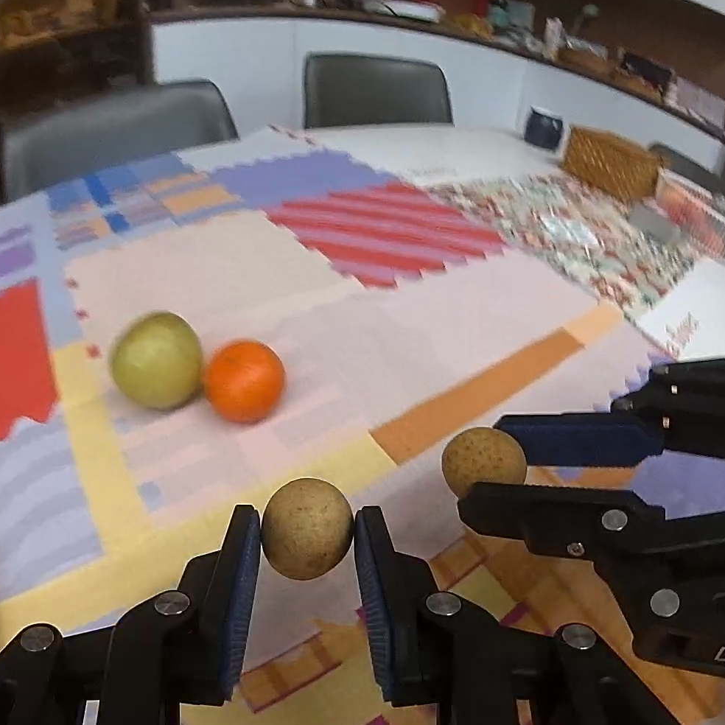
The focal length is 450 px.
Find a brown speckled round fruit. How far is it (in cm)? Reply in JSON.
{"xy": [481, 454], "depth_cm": 13.5}
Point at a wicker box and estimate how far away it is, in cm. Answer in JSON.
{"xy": [600, 158], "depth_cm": 58.7}
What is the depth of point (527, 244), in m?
0.405
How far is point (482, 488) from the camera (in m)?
0.127
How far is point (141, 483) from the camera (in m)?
0.204
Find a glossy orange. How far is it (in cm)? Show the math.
Location: (244, 380)
Edges: (211, 404), (279, 358)
Apparent size = sqrt((279 - 211)^2 + (404 - 358)^2) = 82 px
Physical size ≈ 4.0 cm
Depth = focal length * physical size / apparent size = 450 * 4.0 / 82 = 22.0 cm
